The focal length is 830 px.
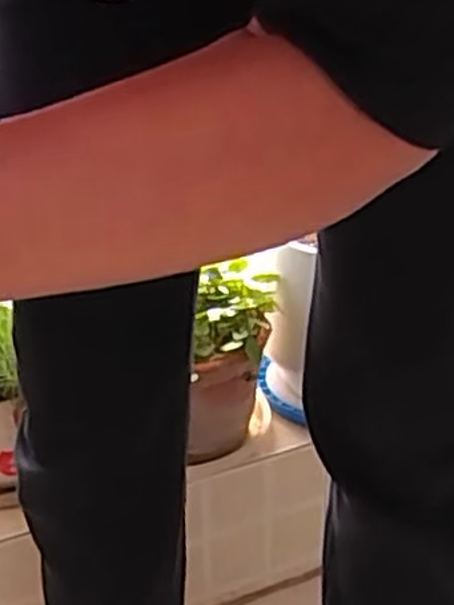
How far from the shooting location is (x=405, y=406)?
476 millimetres

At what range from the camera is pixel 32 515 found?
0.569 m

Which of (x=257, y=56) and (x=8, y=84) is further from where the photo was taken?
(x=8, y=84)

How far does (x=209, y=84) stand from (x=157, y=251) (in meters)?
0.046

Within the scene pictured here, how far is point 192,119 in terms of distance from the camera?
220mm

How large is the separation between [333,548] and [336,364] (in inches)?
5.36

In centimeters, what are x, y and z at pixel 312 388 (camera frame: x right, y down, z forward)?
(5.1, 5.2, 50.6)

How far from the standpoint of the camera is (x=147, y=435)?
527mm

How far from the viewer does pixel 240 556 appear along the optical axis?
91.7 cm

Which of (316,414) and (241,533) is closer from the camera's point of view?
(316,414)

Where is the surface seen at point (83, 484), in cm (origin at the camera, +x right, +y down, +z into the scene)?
(-9.5, 12.1, 53.9)

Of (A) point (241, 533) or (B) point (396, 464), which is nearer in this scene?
(B) point (396, 464)

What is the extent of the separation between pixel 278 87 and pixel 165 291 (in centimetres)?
29.8

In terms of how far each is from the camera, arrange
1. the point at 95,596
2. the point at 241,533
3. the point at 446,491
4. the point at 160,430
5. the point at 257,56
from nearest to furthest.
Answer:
the point at 257,56
the point at 446,491
the point at 160,430
the point at 95,596
the point at 241,533

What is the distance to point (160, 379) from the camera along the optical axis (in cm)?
52.2

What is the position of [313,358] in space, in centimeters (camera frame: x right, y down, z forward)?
(5.1, 3.4, 50.6)

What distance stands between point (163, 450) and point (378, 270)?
0.599ft

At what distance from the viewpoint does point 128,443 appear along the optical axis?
1.715 ft

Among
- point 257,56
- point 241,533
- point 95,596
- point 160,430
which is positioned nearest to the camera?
point 257,56

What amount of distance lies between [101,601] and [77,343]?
0.216 m

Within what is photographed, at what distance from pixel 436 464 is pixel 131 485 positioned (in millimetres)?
195

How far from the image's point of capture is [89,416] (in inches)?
20.26

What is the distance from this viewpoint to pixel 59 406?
0.513 meters
